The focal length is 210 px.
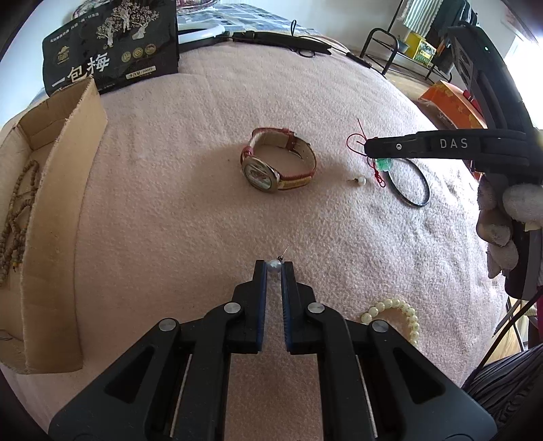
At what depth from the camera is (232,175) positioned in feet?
0.53

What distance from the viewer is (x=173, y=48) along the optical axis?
0.20 metres

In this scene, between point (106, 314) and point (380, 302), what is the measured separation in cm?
20.0

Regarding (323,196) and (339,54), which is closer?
(323,196)

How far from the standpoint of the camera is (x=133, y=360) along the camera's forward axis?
4.5 cm

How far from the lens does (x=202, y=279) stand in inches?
4.83

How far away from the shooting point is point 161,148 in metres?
0.16

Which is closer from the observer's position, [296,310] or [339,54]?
[296,310]

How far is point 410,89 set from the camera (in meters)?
1.30

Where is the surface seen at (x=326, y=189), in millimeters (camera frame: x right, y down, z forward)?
(46, -21, 171)

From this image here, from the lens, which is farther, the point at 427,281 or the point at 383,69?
the point at 383,69

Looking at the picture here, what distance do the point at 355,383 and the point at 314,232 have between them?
11.6 cm

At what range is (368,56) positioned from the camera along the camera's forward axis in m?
1.36

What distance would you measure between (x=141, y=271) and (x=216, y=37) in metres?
0.43

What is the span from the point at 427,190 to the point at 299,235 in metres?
0.18

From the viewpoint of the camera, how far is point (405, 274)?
149 mm

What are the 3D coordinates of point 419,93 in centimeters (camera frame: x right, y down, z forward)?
(136.8, -112.8, 134.3)

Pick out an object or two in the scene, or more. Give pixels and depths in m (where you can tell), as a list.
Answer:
- black snack bag (111, 43)
- cardboard box (50, 216)
- dark bangle (409, 183)
- cream bead bracelet (395, 313)
- pearl stud earring (273, 265): 0.130 m
- brown bead necklace (15, 213)
